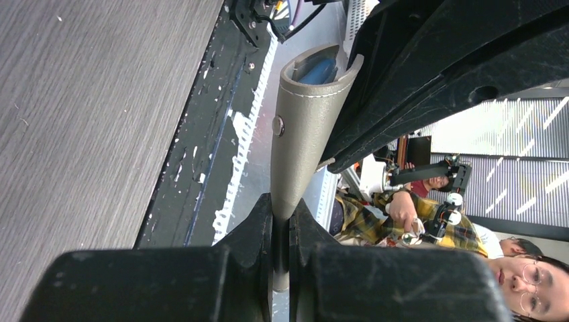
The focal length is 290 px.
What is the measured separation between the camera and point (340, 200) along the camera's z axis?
3.258 feet

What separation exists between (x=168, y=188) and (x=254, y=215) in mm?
224

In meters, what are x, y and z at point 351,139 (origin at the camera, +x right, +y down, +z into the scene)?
(0.032, -0.011, 0.138)

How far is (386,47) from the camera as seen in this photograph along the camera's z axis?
5.19 inches

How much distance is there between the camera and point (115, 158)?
249mm

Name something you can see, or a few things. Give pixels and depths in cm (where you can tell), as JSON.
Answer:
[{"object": "small round snap stud", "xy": [277, 123]}, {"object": "card holder", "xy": [300, 134], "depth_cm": 9.0}]

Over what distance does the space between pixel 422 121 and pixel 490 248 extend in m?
1.114

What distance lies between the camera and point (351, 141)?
140 millimetres

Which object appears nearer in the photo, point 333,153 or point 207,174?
point 333,153

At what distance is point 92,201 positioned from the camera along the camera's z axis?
0.234 m

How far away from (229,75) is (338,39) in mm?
497

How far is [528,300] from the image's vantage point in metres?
0.751

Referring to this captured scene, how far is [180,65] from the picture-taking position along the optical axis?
12.05 inches

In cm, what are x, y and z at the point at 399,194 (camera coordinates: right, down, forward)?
(41.2, 11.9, 103.6)

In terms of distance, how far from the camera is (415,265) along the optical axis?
0.032m

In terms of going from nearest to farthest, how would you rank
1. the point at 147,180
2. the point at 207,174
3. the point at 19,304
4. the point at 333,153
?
the point at 19,304 → the point at 333,153 → the point at 147,180 → the point at 207,174

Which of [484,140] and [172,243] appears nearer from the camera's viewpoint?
[172,243]

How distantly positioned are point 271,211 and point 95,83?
20.4 cm
